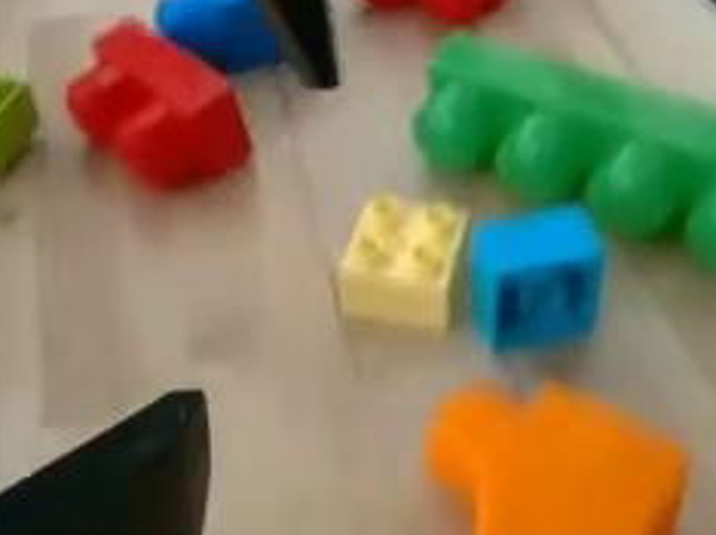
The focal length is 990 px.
What length does the small red block near x=151, y=105 have?
[A] 12.9 centimetres
[B] 6.2 centimetres
[C] 3.0 centimetres
[B] 6.2 centimetres

Who's farther from the camera here, the orange plastic block near x=567, y=475 or the small red block near x=151, y=105?
[A] the small red block
[B] the orange plastic block
[A] the small red block

How far from the camera would you say the green block near x=683, y=169 is?
[A] 6.7 centimetres
[B] 3.2 centimetres
[C] 29.6 centimetres
[D] 14.0 centimetres
[C] 29.6 centimetres

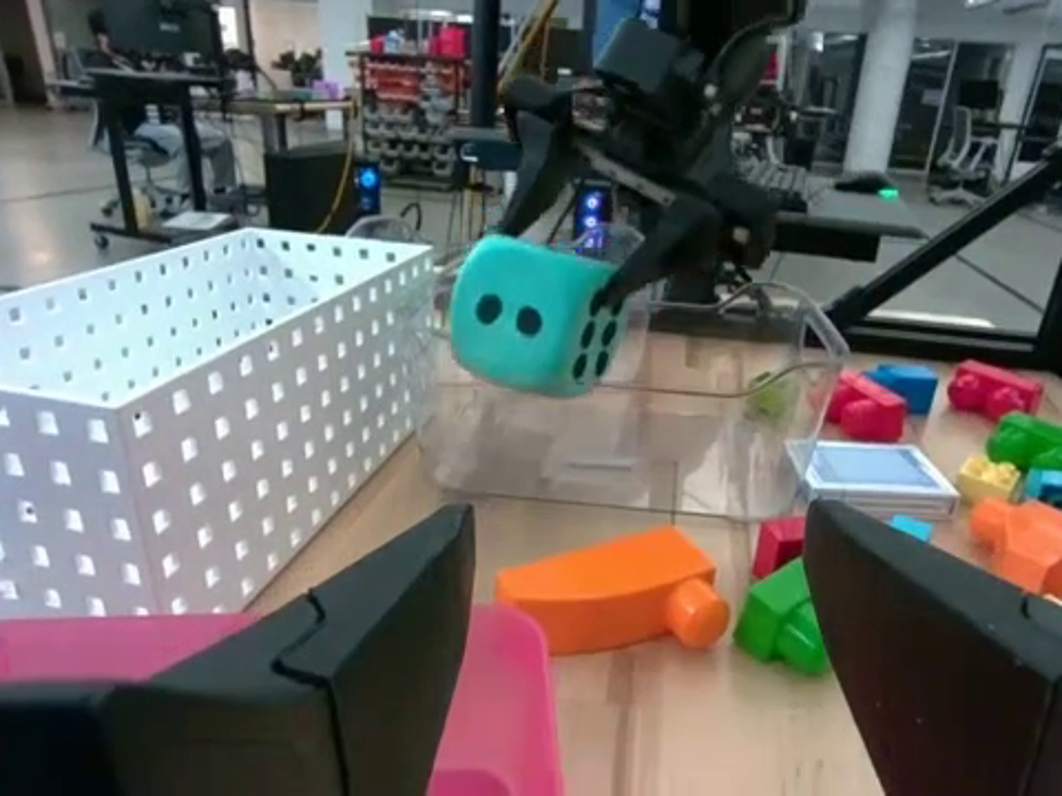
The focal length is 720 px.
What length does the orange block near x=616, y=593 have?
[A] 20.4 centimetres
[B] 9.5 centimetres
[C] 4.4 centimetres
[D] 44.0 centimetres
[B] 9.5 centimetres

Who's farther from the camera here, the green block near x=779, y=631 or the white basket?
[A] the white basket
[B] the green block
[B] the green block

How far from the camera would you say the orange block near x=616, y=593 is?
[A] 31.2 centimetres
[B] 140.1 centimetres
[C] 51.4 centimetres
[D] 84.9 centimetres
[A] 31.2 centimetres

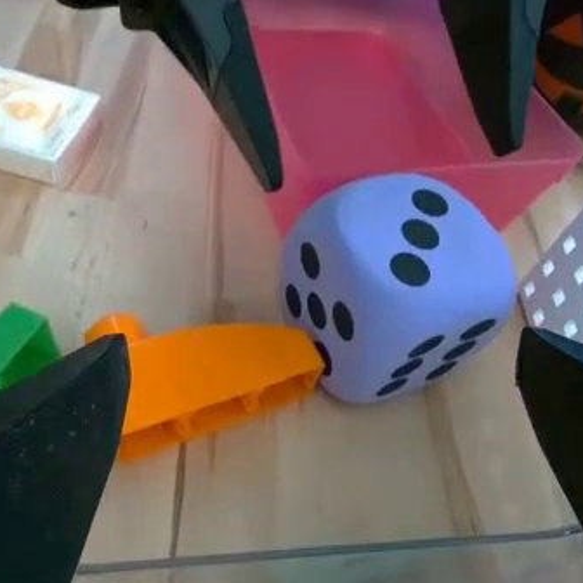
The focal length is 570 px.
How far from the camera would you say the orange block near x=219, y=373 is?
[A] 51.9 centimetres
[B] 4.9 centimetres
[C] 10.8 centimetres
[D] 23.7 centimetres
[D] 23.7 centimetres

